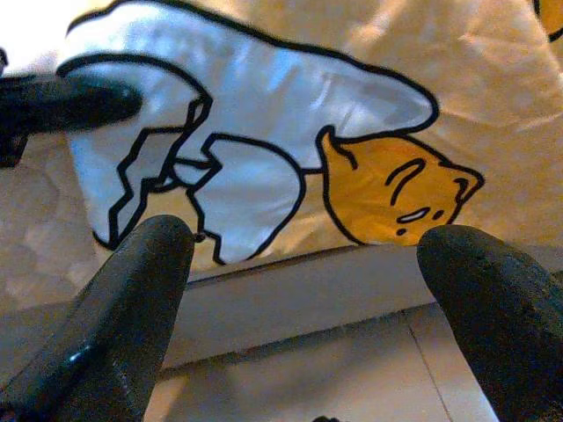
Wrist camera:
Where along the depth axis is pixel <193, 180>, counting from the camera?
Looks like 27.3 centimeters.
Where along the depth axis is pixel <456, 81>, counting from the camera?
Looks like 25.0 centimeters.
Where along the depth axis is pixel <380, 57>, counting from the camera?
Looks like 24.2 centimeters.
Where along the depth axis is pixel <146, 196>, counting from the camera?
Looks like 26.2 centimeters.
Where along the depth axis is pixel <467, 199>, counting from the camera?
Looks like 32.5 centimeters.
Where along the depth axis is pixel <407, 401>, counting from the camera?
Looks like 55.8 centimeters.
